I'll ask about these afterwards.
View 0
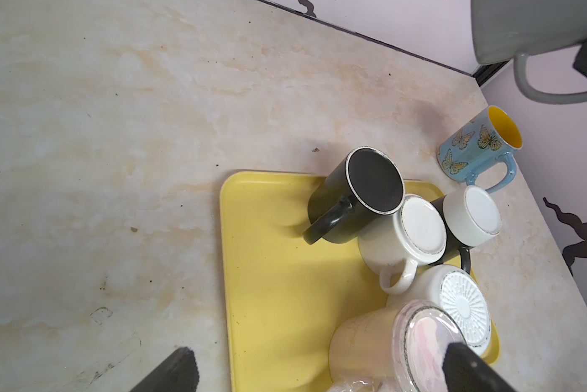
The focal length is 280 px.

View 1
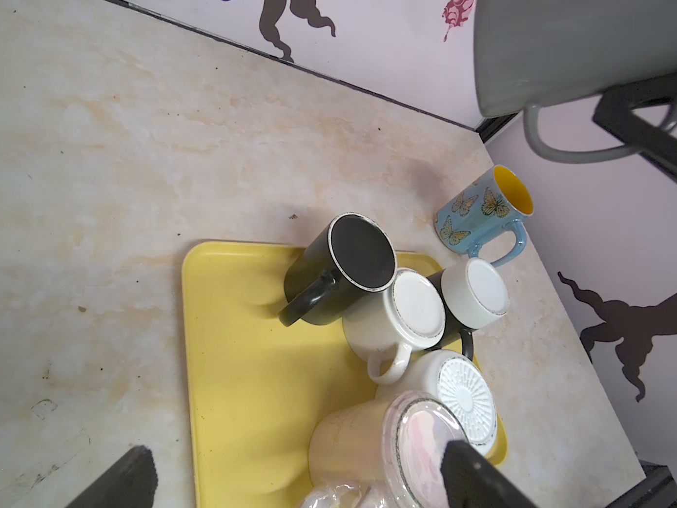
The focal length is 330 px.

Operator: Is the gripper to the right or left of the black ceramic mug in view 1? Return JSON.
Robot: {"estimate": "left"}
